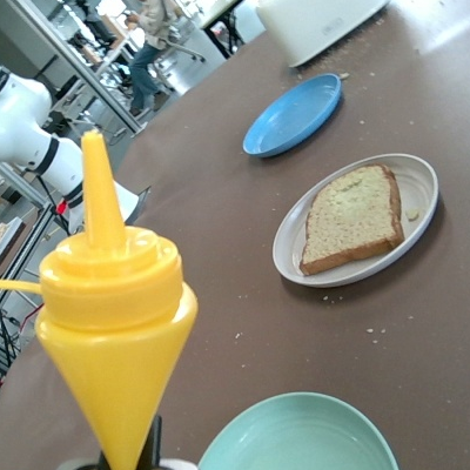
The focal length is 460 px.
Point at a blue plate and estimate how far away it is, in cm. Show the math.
Pixel: (302, 109)
Edge pixels: (248, 152), (339, 81)
Apparent span = sqrt((339 - 248)^2 + (152 - 81)^2) = 115 px
Physical span: about 19.2 cm
Depth = focal length * physical span / apparent span = 460 * 19.2 / 115 = 76.8 cm
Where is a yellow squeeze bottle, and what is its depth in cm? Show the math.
Pixel: (116, 316)
Edge pixels: (36, 323), (175, 361)
Apparent span = sqrt((175 - 36)^2 + (361 - 323)^2) = 144 px
Physical span: about 3.8 cm
Depth = focal length * physical span / apparent span = 460 * 3.8 / 144 = 12.1 cm
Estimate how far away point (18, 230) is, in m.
2.075
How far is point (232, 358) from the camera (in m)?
0.547
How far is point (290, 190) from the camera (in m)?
0.698
